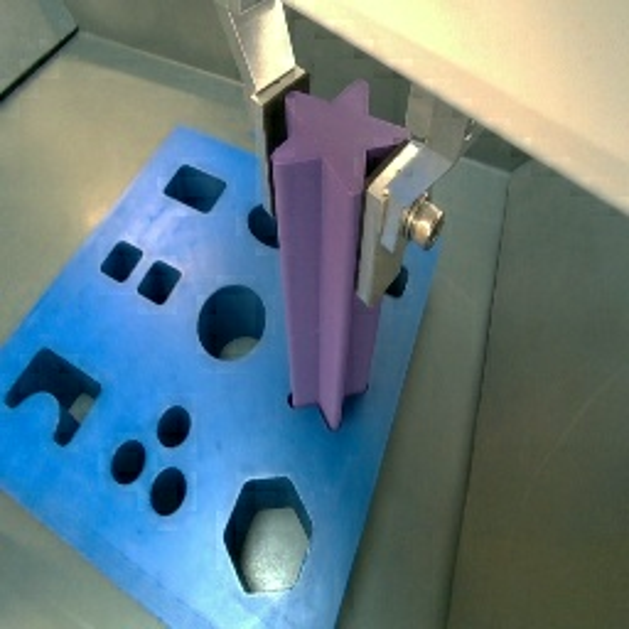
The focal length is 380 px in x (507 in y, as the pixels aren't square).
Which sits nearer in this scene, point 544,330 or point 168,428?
point 168,428

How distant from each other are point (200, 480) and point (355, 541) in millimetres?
84

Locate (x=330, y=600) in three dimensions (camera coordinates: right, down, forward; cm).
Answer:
(1.1, 10.2, 18.0)

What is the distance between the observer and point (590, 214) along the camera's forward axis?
0.260 metres

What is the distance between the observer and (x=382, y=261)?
12.3 cm

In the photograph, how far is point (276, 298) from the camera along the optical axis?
9.93 inches

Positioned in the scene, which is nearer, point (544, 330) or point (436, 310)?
point (544, 330)

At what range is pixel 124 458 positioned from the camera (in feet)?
0.703

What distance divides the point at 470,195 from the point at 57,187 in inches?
15.65

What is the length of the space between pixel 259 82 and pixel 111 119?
1.178 feet

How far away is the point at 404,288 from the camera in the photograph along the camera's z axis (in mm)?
269

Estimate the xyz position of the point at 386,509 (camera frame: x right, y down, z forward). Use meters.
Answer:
(0.051, 0.093, 0.243)

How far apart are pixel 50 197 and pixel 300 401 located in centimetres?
31.0

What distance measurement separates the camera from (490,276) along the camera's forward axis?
1.059 feet

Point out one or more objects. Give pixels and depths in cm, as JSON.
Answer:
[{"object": "block", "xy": [320, 482], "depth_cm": 20.3}, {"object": "peg", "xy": [320, 271], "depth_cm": 14.7}]

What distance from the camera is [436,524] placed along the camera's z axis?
0.784 ft

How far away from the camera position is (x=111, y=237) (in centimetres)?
27.6

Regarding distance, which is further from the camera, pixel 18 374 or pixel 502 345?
pixel 502 345
